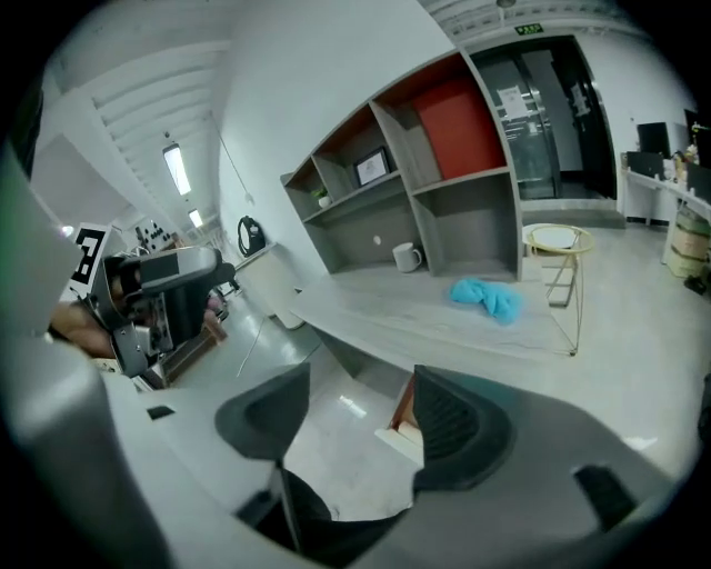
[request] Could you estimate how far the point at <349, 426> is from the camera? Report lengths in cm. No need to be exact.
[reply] Around 83 cm
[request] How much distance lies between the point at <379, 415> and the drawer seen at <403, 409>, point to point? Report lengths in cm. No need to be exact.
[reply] Around 67 cm
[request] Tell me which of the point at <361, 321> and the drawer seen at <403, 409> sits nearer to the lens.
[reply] The drawer seen at <403, 409>
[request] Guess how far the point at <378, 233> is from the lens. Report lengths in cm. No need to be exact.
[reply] Around 76 cm
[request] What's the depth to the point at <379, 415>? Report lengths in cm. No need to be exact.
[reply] Around 84 cm
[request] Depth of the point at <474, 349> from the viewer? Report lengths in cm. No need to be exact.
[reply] Around 27 cm
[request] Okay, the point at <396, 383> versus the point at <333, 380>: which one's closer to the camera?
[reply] The point at <396, 383>
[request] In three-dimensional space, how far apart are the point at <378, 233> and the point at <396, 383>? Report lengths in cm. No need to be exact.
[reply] Around 93 cm
